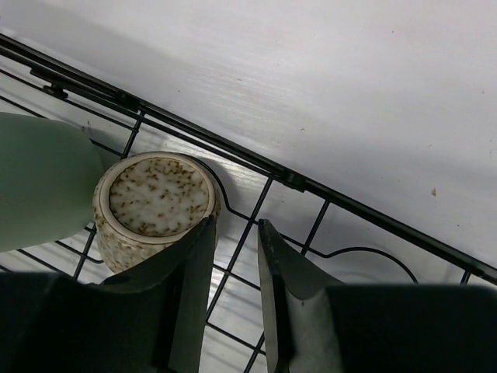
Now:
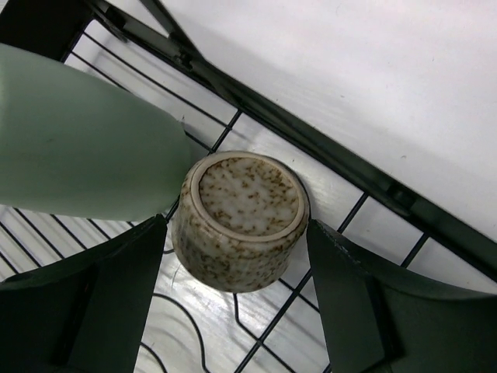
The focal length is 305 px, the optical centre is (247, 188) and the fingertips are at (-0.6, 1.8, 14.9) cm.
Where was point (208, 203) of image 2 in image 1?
[127, 221]
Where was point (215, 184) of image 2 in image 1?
[125, 200]
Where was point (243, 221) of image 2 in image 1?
[166, 222]
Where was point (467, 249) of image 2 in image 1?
[358, 207]
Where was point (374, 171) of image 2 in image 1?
[270, 161]
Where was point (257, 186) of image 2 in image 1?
[164, 184]
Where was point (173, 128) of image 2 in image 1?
[79, 142]
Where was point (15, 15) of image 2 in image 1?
out of view
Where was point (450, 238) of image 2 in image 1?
[345, 201]
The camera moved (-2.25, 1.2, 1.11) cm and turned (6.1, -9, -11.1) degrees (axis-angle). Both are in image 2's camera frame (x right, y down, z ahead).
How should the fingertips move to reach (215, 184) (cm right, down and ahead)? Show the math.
Same point in image 1: (125, 200)
Lens distortion: small
With the camera's turn undone = (125, 200) rotated by (-6.1, 9, 11.1) degrees = (174, 213)
Shift in x = 174 - 215 = -41 px
Pixels from centre = 174 - 247 = -73 px
Depth = (focal length · move right - pixels from centre · move ahead) / shift = (305 · (-2.25) - (-73) · 1.11) / (-41) = (-686.25 - (-81.03)) / (-41) = -605.22 / (-41) = 14.8 cm
Right of the camera = (x - centre x) · depth / focal length = (215 - 247) · 14.8 / 305 = -1.6 cm
Down from the camera = (y - centre y) · depth / focal length = (184 - 188) · 14.8 / 305 = -0.2 cm
From the fingertips = (right, down, depth) - fingertips = (-1.6, -0.2, 14.8) - (-0.6, 1.8, 14.9) = (-1.0, -2.0, -0.1) cm
Between the fingers? maybe
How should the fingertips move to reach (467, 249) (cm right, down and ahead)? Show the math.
Same point in image 1: (358, 207)
Lens distortion: small
With the camera's turn undone = (358, 207) rotated by (-6.1, 9, 11.1) degrees = (408, 270)
Shift in x = 408 - 467 = -59 px
Pixels from centre = 408 - 247 = 161 px
Depth = (focal length · move right - pixels from centre · move ahead) / shift = (305 · (-2.25) - 161 · 1.11) / (-59) = (-686.25 - 178.71) / (-59) = -864.96 / (-59) = 14.7 cm
Right of the camera ≈ 10.8 cm
Down from the camera ≈ 3.0 cm
From the fingertips = (right, down, depth) - fingertips = (10.8, 3.0, 14.7) - (-0.6, 1.8, 14.9) = (11.4, 1.2, -0.2) cm
Between the fingers? no
